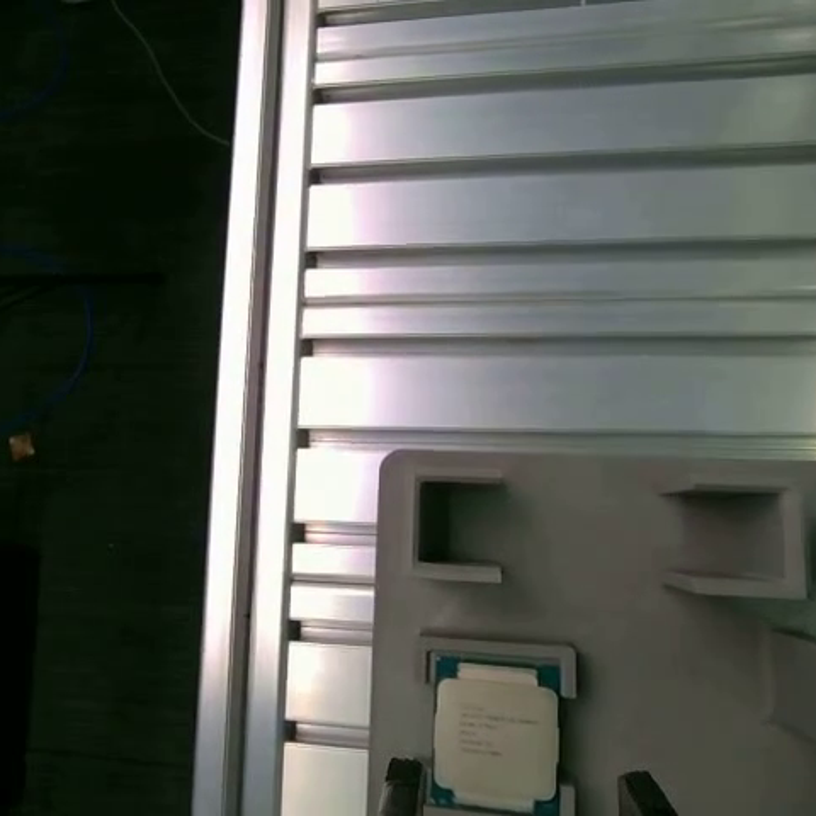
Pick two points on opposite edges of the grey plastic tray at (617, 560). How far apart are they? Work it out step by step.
True size ~ 16.0 cm
Edges: (375, 629), (796, 641)
Size in pixels = sqrt((796 - 375)**2 + (641 - 629)**2) = 421 px
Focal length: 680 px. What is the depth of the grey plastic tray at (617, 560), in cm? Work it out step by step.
Distance from the camera = focal length * true size / size in pixels = 680 * 16.0 / 421 = 25.8 cm
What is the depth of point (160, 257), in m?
1.260
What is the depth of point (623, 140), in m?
0.279
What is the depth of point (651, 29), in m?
0.286
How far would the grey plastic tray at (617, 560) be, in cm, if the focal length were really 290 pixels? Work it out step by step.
Distance from the camera = focal length * true size / size in pixels = 290 * 16.0 / 421 = 11.0 cm
